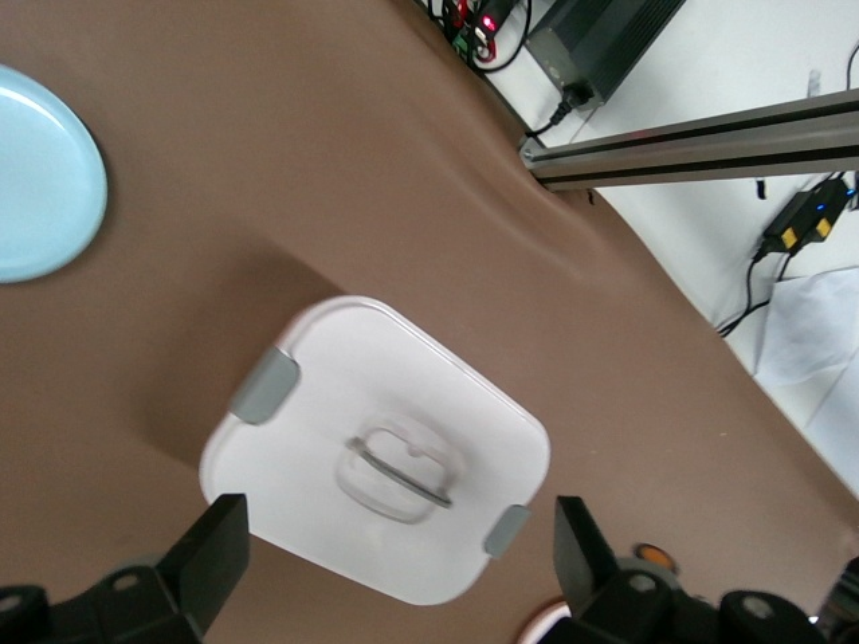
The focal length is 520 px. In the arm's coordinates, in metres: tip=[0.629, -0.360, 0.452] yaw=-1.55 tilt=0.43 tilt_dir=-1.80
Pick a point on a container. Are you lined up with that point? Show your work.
Container: pixel (322, 389)
Going straight down, the gripper lands at: (274, 339)
Error right in the picture ≈ 0.036 m
Error up in the picture ≈ -0.047 m
Picture right, in the arm's axes = (cos(yaw), sin(yaw)) = (cos(-1.55), sin(-1.55)) = (0.021, -1.000)
Picture up, in the arm's axes = (-sin(yaw), cos(yaw)) = (1.000, 0.021)
Move = error right × picture right + error up × picture up = 0.036 × (0.021, -1.000) + (-0.047) × (1.000, 0.021) = (-0.046, -0.037) m
New position = tip + move = (0.629, -0.360) + (-0.046, -0.037) = (0.583, -0.397) m
Length of the move = √((-0.046)² + (-0.037)²) = 0.059 m
Lined up (within 0.02 m)? 0.059 ≥ 0.02, so no
